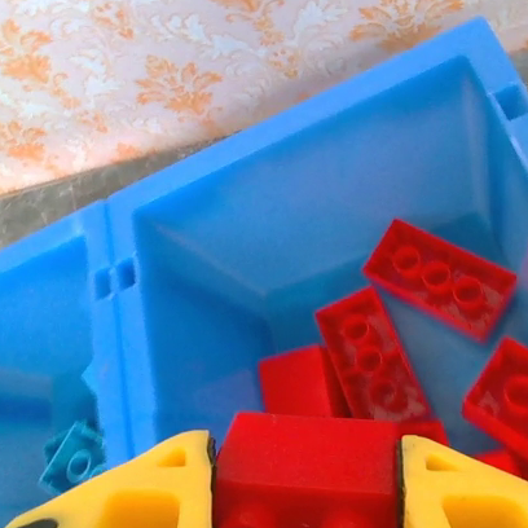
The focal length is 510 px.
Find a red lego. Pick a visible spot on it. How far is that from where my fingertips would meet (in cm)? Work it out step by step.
Where the fingertips would meet: at (316, 464), depth: about 9.3 cm
Red lego: at (434, 275), depth: about 23.3 cm
Ahead = object depth - fingertip depth = 23.3 - 9.3 = 14.0 cm
Right of the fingertips: about 5.5 cm
Down from the fingertips: about -3.5 cm
Distance = sqrt(ahead^2 + right^2 + down^2) = sqrt(14.0^2 + 5.5^2 + (-3.5)^2) = 15.4 cm
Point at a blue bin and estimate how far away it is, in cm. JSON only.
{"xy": [146, 304], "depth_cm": 17.8}
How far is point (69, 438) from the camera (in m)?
0.247
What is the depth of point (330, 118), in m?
0.176
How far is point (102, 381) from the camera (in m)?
0.171
